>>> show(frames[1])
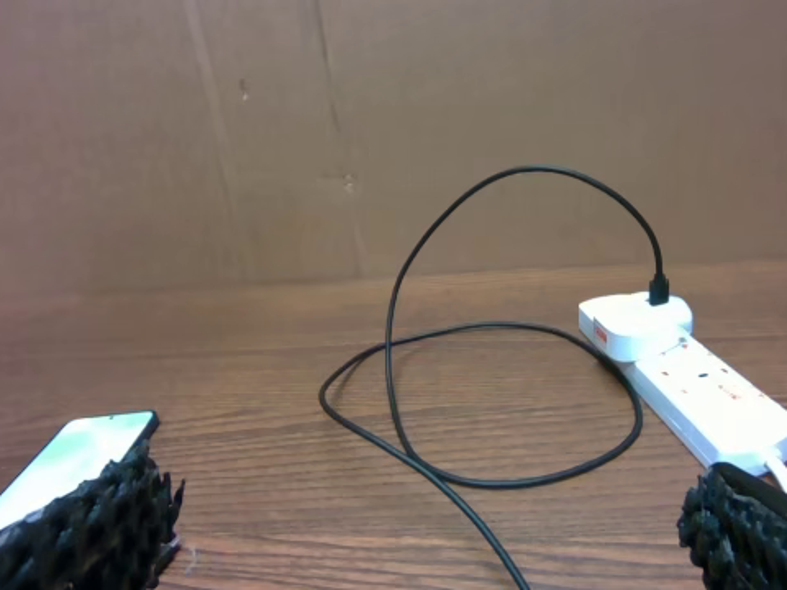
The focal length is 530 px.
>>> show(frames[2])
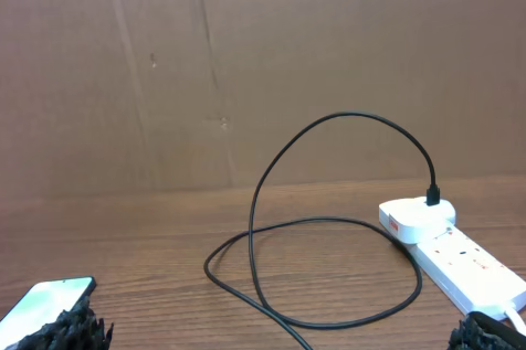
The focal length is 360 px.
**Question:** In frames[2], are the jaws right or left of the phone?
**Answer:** Right.

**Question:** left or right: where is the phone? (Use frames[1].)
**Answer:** Left.

